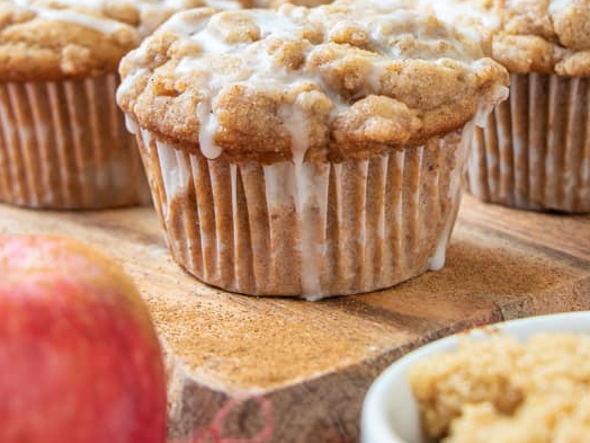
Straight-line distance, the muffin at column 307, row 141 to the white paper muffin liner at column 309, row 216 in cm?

2.1 centimeters.

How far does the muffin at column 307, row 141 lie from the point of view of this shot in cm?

43.2 centimeters.

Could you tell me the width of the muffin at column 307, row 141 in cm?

7.3 centimeters.

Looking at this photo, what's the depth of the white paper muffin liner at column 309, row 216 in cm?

44.4 centimeters.

